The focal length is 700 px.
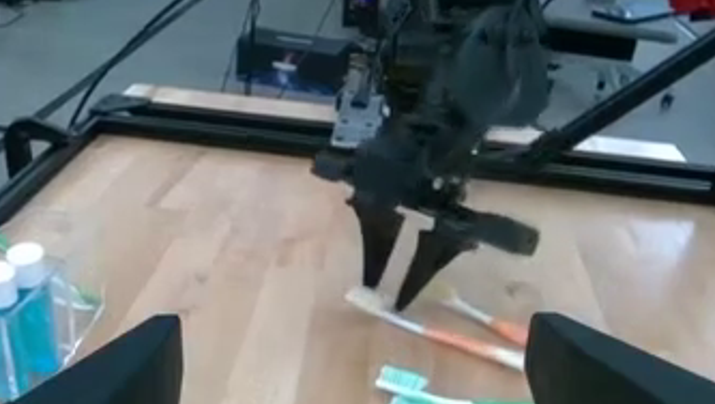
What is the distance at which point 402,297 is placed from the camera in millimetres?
550

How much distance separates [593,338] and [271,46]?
339.3cm

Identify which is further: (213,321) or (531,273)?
(531,273)

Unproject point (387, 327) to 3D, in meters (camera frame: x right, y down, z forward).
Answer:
(0.022, 0.097, 0.541)

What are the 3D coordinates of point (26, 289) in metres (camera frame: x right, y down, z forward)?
(-0.204, 0.054, 0.409)

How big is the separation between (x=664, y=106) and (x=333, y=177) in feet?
10.419

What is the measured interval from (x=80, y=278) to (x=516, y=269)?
0.377m

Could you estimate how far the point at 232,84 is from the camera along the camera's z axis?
10.866ft

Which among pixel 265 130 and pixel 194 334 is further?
pixel 265 130

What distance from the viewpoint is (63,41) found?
367.9cm

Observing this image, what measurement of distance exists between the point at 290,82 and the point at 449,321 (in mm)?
2966

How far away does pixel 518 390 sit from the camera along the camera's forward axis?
0.493 meters

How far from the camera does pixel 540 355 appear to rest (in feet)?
0.344

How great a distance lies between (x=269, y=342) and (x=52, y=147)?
0.377 metres

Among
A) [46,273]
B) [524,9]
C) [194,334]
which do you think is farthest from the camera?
[194,334]

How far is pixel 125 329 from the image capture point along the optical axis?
1.651ft

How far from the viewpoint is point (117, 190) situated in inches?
27.09

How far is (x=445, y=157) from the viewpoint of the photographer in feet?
1.539

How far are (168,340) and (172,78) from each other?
3.376m

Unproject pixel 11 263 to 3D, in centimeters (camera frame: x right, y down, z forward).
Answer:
(-21.0, 3.7, 40.1)

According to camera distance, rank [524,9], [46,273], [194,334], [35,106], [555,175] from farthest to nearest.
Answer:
[35,106] → [555,175] → [194,334] → [524,9] → [46,273]

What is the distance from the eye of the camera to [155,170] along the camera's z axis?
730mm

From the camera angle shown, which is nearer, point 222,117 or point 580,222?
point 580,222
